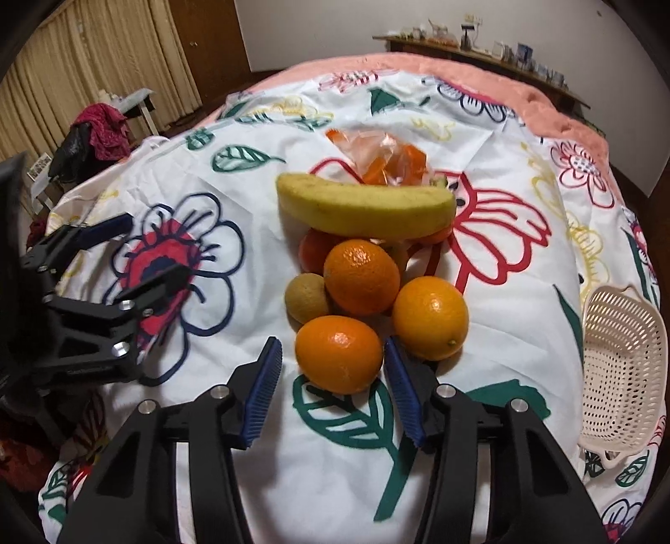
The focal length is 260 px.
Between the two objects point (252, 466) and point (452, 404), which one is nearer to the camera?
point (452, 404)

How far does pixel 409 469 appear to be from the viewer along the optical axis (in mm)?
84

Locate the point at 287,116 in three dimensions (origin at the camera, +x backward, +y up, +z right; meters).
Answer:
(-0.271, 0.196, -0.055)

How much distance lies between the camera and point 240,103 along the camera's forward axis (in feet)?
1.865

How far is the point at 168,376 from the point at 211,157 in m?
0.191

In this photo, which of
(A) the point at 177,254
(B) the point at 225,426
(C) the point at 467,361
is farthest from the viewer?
(A) the point at 177,254

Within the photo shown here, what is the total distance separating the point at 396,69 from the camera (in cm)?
75.4

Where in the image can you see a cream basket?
[624,368]

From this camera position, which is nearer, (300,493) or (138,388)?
(300,493)

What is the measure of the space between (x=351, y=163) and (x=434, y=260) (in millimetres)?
115

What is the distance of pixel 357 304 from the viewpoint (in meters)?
0.125

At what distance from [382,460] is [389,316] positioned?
7.6 cm

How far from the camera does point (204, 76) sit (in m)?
2.310

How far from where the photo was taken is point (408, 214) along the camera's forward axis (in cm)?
11.9

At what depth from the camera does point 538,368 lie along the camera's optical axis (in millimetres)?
94

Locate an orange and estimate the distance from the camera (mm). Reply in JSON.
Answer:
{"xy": [339, 354], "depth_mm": 109}

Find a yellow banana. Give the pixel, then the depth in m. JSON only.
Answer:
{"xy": [364, 209], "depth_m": 0.122}

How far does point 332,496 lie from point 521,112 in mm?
822

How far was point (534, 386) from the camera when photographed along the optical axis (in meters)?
0.089

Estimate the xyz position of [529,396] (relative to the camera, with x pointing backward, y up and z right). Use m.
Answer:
(-0.087, -0.058, 0.094)

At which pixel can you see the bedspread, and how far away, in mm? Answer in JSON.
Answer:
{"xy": [524, 335], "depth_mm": 108}
